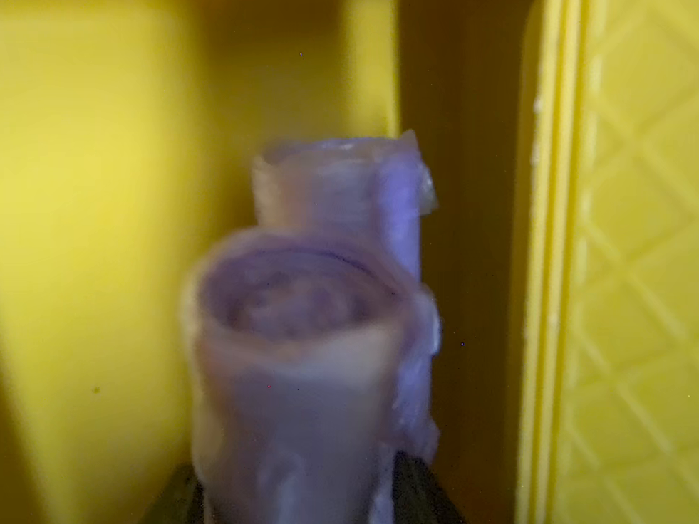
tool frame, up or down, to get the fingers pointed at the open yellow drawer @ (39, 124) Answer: up
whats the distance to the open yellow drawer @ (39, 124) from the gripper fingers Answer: about 3.2 in
